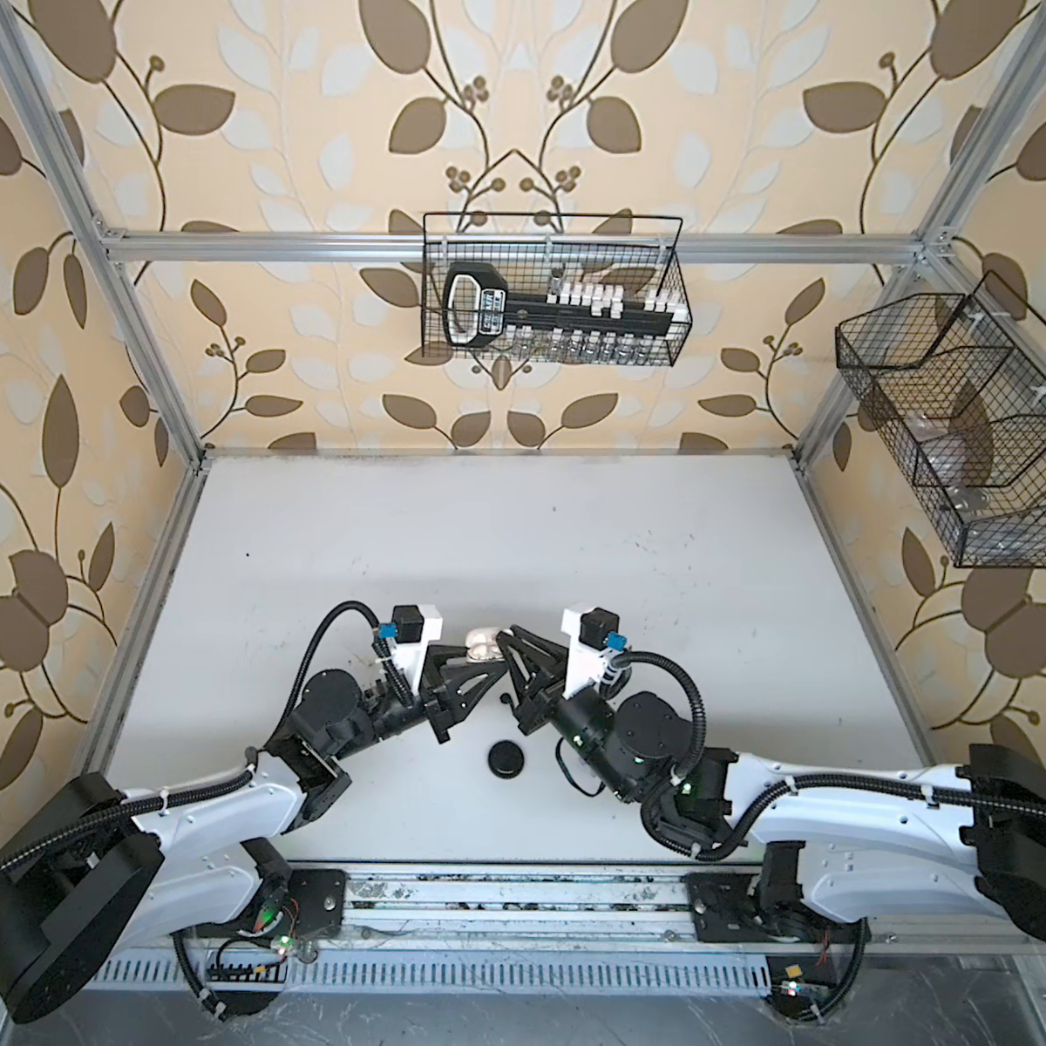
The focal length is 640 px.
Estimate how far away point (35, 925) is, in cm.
42.3
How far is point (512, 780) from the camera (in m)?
0.847
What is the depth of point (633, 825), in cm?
57.8
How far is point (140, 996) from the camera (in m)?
0.706
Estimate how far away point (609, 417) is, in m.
1.198
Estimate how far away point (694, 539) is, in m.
1.102
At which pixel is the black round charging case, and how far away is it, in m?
(506, 759), 0.848 m
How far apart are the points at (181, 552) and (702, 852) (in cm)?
90.5
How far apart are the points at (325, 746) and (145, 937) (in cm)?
20.2
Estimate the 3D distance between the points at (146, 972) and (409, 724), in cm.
41.5
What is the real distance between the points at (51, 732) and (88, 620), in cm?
17.0
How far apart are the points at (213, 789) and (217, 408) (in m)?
0.824
